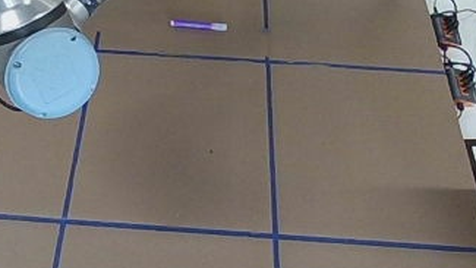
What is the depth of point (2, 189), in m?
1.059
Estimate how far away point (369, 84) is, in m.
1.205
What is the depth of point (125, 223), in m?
1.023
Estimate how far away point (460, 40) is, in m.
1.387
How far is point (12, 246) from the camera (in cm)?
99.8
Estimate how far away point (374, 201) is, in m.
1.049
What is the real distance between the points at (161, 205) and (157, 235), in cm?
5.7
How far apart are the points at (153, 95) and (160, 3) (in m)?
0.273
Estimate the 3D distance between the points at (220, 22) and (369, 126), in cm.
41.1
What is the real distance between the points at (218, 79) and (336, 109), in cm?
26.0
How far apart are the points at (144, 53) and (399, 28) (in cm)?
61.4
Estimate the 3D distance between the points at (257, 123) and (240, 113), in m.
0.041
